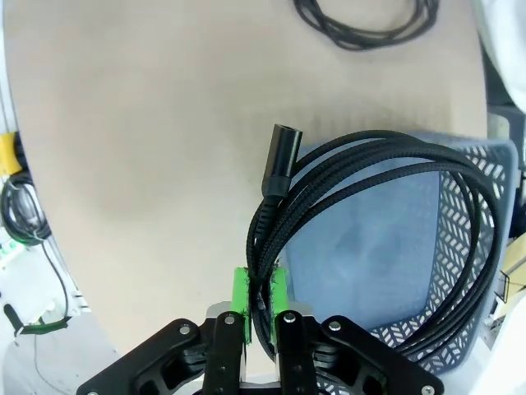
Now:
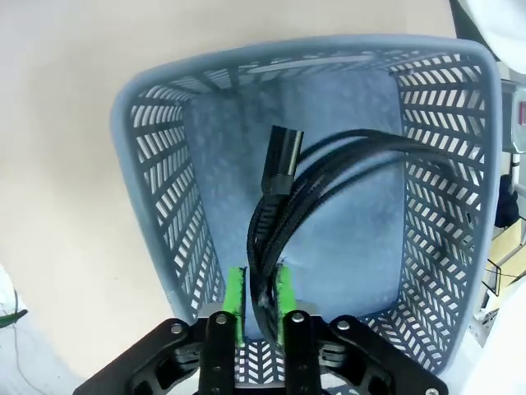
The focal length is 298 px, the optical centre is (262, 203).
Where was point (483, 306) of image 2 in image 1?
[492, 312]
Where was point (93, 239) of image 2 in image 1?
[183, 261]
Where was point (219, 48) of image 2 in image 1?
[307, 110]
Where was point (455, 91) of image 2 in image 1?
[484, 161]
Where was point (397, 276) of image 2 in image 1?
[426, 288]
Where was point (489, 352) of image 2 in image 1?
[497, 354]
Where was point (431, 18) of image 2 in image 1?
[466, 83]
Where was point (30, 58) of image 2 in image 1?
[122, 98]
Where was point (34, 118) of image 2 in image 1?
[128, 154]
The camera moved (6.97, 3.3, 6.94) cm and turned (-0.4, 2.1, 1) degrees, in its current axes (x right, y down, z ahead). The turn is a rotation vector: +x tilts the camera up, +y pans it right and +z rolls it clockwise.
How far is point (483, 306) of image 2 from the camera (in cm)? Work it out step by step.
In image 1: (492, 312)
Lens distortion: too large to triangulate
Depth by eye ≈ 147.9 cm
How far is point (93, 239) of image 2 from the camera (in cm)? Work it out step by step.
In image 1: (183, 261)
Lens distortion: too large to triangulate
Depth by eye ≈ 27.7 cm
